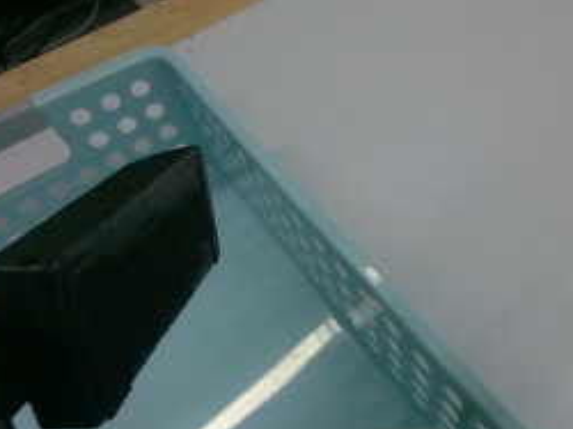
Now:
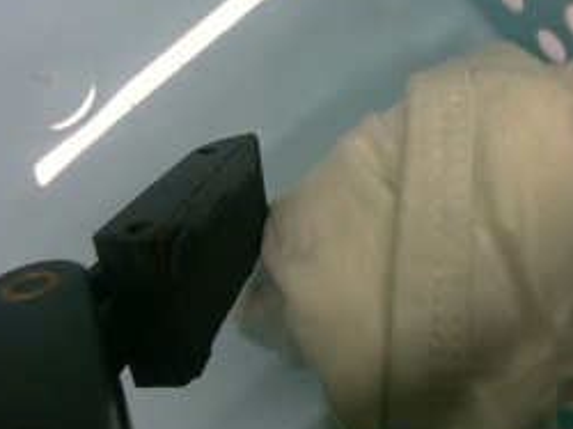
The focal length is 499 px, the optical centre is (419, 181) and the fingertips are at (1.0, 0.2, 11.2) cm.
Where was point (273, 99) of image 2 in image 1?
out of view
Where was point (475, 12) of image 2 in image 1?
[412, 410]
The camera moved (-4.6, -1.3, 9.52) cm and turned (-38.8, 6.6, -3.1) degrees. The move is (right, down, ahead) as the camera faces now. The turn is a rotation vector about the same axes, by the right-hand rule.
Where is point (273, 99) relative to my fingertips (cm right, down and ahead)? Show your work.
In image 1: out of view, so can't triangulate
Depth by eye: about 13.2 cm
Right of the camera = (x - centre x) * depth / focal length = (273 - 419) * 13.2 / 499 = -3.9 cm
Down from the camera = (y - centre y) * depth / focal length = (99 - 181) * 13.2 / 499 = -2.2 cm
From the fingertips = (right, down, depth) - fingertips = (-3.9, -2.2, 13.2) - (1.0, 0.2, 11.2) = (-4.9, -2.4, 2.0) cm
Between the fingers? no
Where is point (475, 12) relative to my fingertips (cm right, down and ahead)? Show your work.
In image 1: (412, 410)
Lens distortion: small
Without the rotation = (412, 410) rotated by (38.8, -6.6, 3.1) degrees = (352, 53)
Parallax in x = 352 - 475 = -123 px
Pixels from centre = 352 - 419 = -67 px
Depth = (focal length * move right - pixels from centre * move ahead) / parallax = (499 * (-4.6) - (-67) * 9.52) / (-123) = (-2295.4 - (-637.84)) / (-123) = -1657.56 / (-123) = 13.5 cm
Right of the camera = (x - centre x) * depth / focal length = (475 - 419) * 13.5 / 499 = 1.5 cm
Down from the camera = (y - centre y) * depth / focal length = (12 - 181) * 13.5 / 499 = -4.6 cm
From the fingertips = (right, down, depth) - fingertips = (1.5, -4.6, 13.5) - (1.0, 0.2, 11.2) = (0.5, -4.8, 2.3) cm
Between the fingers? no
